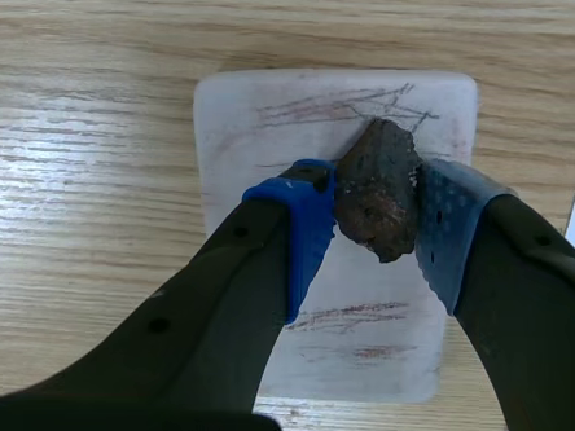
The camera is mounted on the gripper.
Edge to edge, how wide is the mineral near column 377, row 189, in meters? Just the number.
0.020
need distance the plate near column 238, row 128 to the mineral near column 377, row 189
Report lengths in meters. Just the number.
0.036
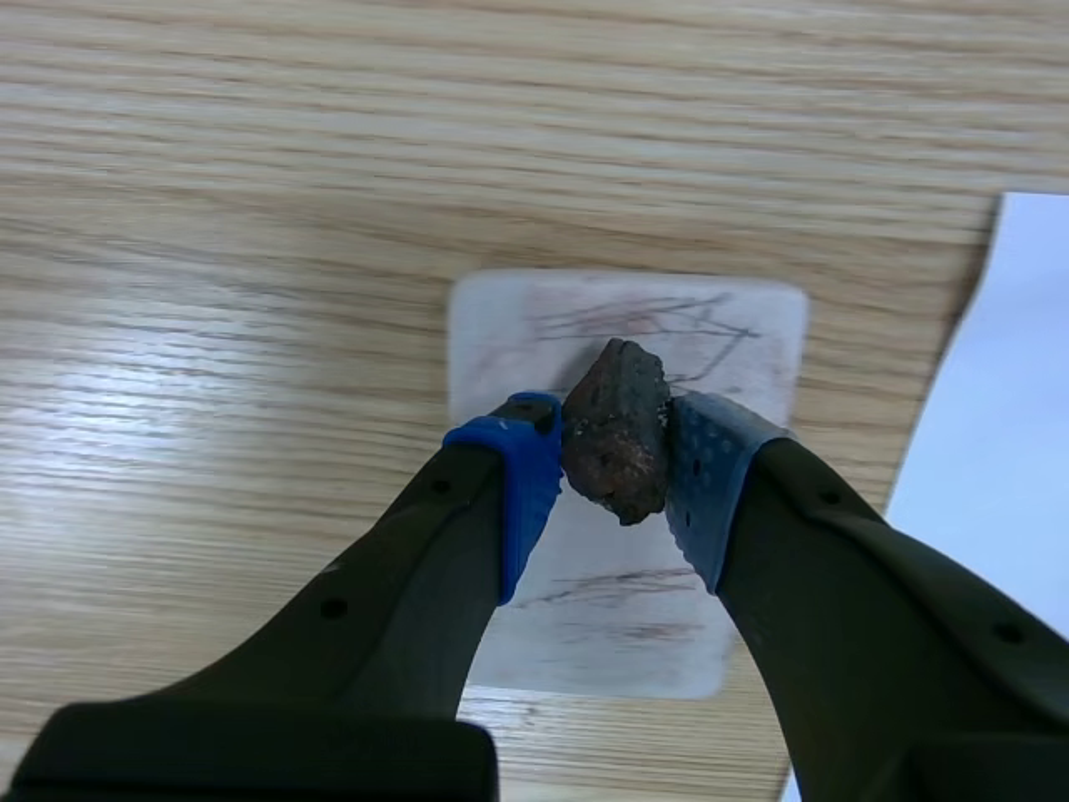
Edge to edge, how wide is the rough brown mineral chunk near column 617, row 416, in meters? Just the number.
0.020
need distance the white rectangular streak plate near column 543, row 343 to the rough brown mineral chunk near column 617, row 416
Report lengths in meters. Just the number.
0.020
